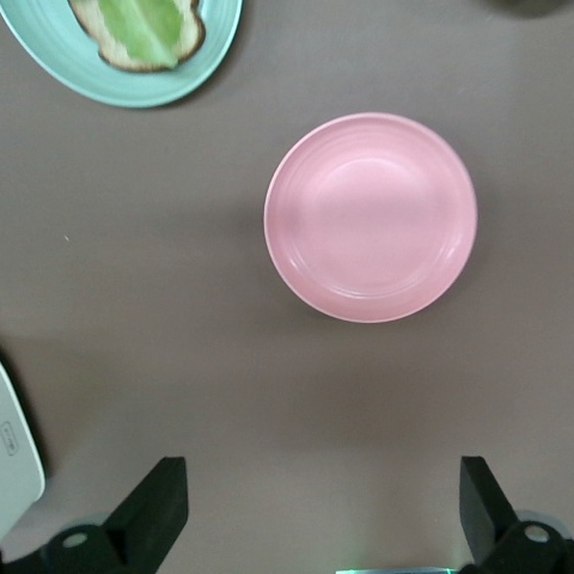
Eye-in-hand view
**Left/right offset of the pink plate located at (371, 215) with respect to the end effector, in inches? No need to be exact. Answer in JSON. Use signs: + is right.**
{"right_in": 1}

